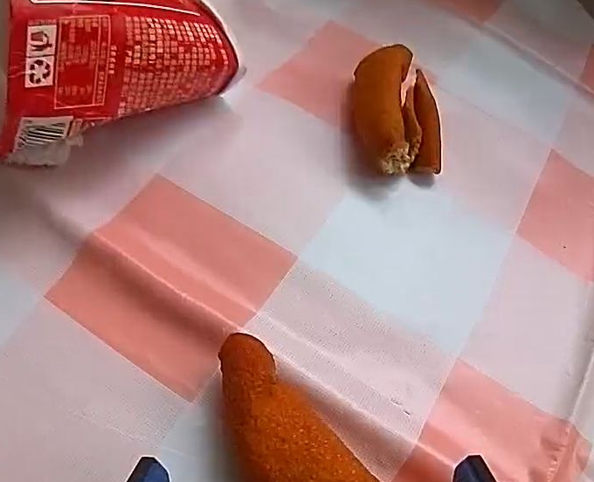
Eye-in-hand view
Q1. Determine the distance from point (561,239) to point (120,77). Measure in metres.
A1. Roughly 0.161m in a straight line.

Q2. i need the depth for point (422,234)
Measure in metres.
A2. It's 0.176m away.

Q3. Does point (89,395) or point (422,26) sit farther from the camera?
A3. Point (422,26), I'd say.

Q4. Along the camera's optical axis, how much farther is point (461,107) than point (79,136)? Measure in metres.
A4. My estimate is 0.047m.

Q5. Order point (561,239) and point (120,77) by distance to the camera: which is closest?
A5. Point (120,77), by the look of it.

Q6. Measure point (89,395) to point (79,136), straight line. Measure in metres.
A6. That's roughly 0.085m.

